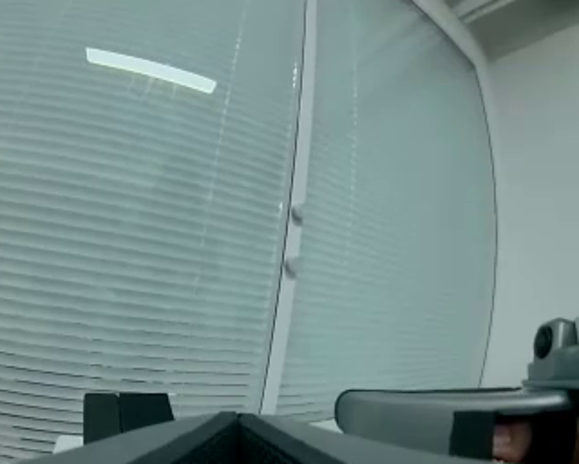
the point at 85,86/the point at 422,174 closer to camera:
The point at 85,86
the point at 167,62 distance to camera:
0.480 m
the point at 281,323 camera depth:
0.495 m
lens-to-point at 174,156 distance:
0.464 m
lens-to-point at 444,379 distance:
0.851 m
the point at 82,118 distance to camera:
0.383 m
